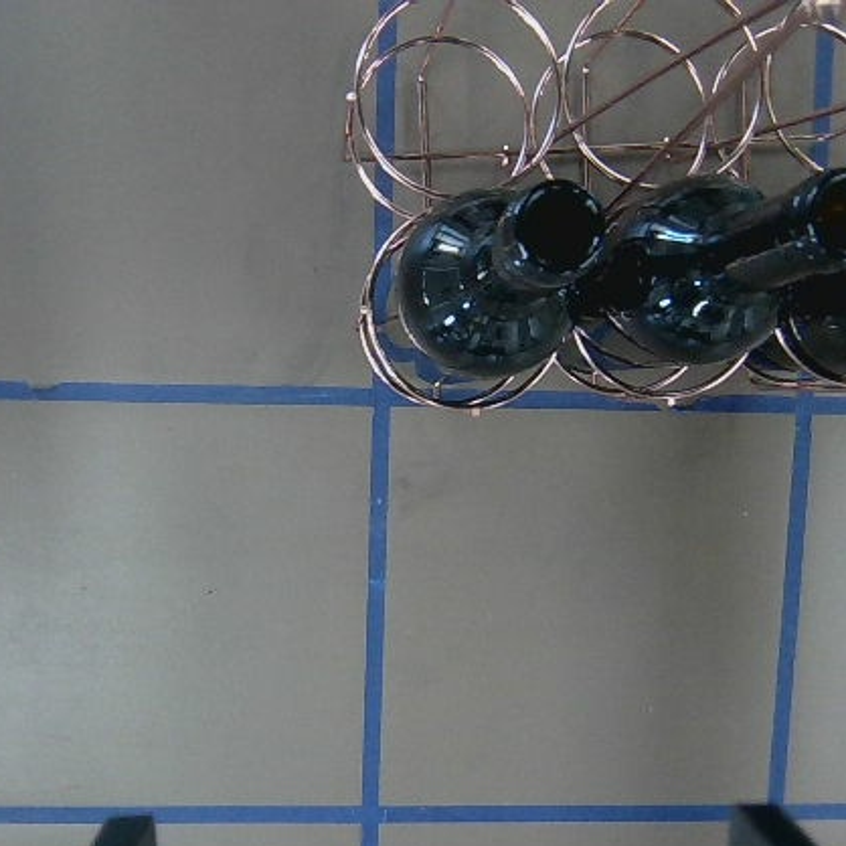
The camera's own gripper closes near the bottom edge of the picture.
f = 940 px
> up or down, tool frame, gripper line to the basket at (x=413, y=154), how far
Up by 20.2 centimeters.
> Along the line the hand is pointing, how far ahead of the fingertips does the basket at (x=413, y=154) lie?
~35.7 centimeters.
